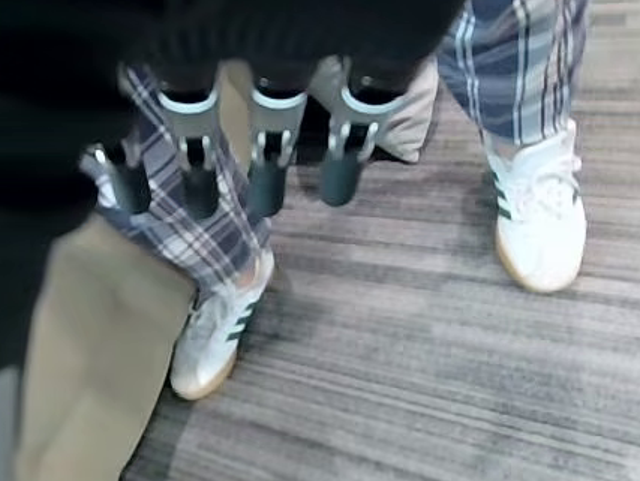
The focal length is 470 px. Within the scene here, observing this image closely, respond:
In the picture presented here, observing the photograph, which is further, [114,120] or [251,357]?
[251,357]

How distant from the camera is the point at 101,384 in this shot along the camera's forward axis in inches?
19.68

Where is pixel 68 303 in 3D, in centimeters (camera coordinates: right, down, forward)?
(-25.5, 6.2, 44.6)

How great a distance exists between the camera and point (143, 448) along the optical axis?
0.60 meters

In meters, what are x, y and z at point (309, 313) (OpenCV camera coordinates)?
(-0.015, 0.105, 0.680)

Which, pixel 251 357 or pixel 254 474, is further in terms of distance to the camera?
pixel 251 357

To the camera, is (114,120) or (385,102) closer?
(114,120)

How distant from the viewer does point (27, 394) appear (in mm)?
407

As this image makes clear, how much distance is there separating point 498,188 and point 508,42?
22.4 centimetres

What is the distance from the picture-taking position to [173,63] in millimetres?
88

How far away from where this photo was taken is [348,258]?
0.72 metres

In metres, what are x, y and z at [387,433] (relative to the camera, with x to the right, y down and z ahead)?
(0.081, 0.234, 0.575)

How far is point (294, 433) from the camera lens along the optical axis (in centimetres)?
59.0

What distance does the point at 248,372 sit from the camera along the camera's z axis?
2.118ft

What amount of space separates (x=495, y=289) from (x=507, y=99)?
25.7 centimetres

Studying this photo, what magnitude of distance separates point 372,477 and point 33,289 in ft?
1.86

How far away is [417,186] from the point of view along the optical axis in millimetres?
767

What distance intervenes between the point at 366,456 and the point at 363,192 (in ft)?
1.30

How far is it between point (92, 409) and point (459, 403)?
431mm

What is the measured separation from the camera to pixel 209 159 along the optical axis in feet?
0.57

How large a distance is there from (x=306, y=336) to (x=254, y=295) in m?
0.10

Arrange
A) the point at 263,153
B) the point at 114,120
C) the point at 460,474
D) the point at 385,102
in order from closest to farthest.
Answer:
1. the point at 114,120
2. the point at 385,102
3. the point at 263,153
4. the point at 460,474

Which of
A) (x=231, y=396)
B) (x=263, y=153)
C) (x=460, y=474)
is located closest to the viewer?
(x=263, y=153)
